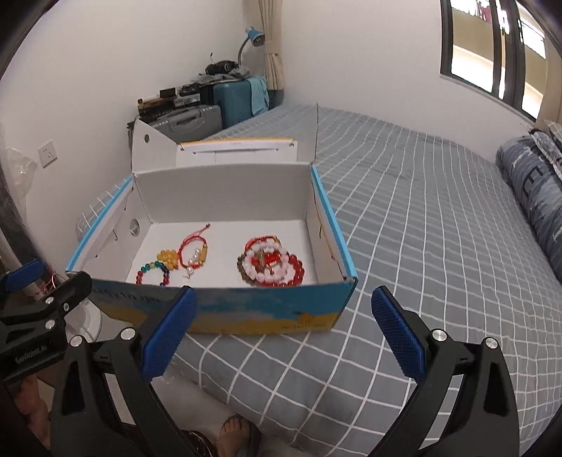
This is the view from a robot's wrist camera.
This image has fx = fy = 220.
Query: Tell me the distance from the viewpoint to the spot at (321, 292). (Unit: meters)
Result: From the viewpoint of this photo, the spot at (321, 292) is 0.189 metres away.
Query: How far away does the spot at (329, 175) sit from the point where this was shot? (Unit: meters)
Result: The image puts the spot at (329, 175) at a depth of 0.608 metres.
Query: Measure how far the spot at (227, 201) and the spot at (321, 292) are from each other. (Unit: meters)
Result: The spot at (227, 201) and the spot at (321, 292) sit about 0.264 metres from each other.
